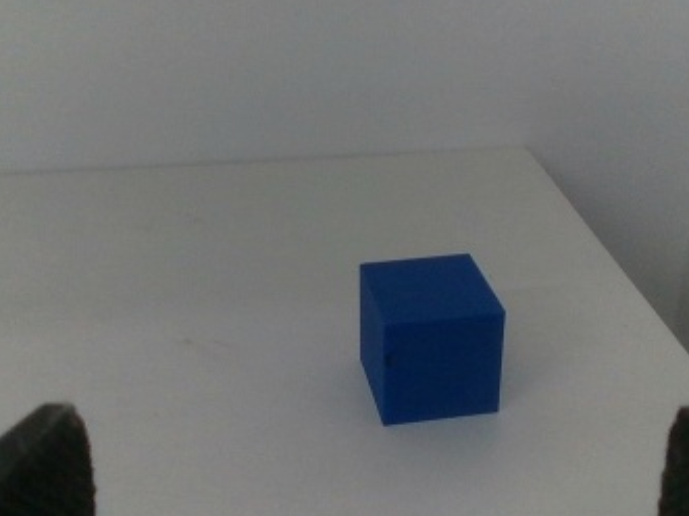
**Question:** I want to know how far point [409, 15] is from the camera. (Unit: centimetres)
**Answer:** 62.4 centimetres, roughly.

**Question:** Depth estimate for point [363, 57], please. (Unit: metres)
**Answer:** I'd estimate 0.634 metres.

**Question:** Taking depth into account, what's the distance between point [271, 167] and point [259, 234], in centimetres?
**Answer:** ~10.3 centimetres

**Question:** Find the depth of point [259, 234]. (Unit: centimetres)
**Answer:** Roughly 56.2 centimetres from the viewpoint.

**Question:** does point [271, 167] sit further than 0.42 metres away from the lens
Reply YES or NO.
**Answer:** YES.

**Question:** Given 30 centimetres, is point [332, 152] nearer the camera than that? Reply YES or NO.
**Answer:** NO.

